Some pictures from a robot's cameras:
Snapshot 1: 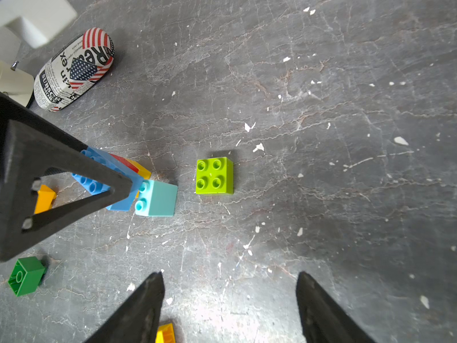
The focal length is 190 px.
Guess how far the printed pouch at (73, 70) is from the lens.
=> 27.9 centimeters
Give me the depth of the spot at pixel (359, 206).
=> 14.8 centimeters
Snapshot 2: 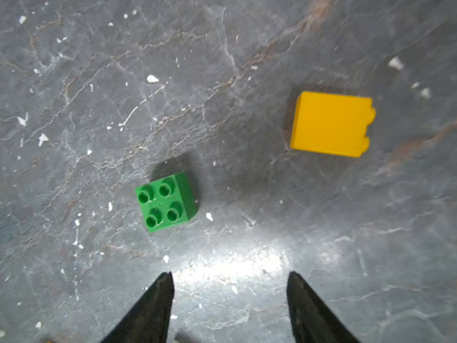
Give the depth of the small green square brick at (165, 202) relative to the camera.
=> 12.8 centimeters
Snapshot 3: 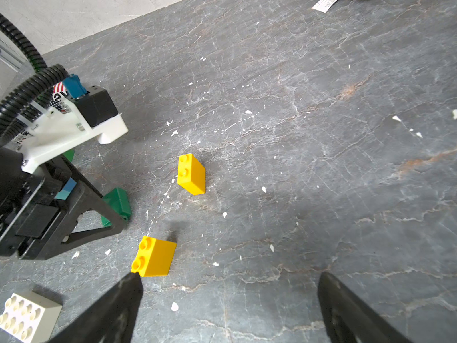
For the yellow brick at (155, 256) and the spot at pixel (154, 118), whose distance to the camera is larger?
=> the spot at pixel (154, 118)
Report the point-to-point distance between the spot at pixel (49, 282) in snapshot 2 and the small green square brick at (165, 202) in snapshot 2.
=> 15.7 centimeters
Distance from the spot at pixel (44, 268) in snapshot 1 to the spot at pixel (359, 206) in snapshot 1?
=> 37.9 centimeters
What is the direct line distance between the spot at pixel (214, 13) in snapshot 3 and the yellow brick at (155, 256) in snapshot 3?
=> 42.0 centimeters
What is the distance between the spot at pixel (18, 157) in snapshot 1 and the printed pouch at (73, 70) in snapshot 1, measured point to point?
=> 26.6 centimeters
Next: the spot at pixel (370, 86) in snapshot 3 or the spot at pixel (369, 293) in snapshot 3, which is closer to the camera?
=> the spot at pixel (369, 293) in snapshot 3
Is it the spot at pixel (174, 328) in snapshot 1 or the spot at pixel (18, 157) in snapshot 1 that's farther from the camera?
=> the spot at pixel (174, 328) in snapshot 1
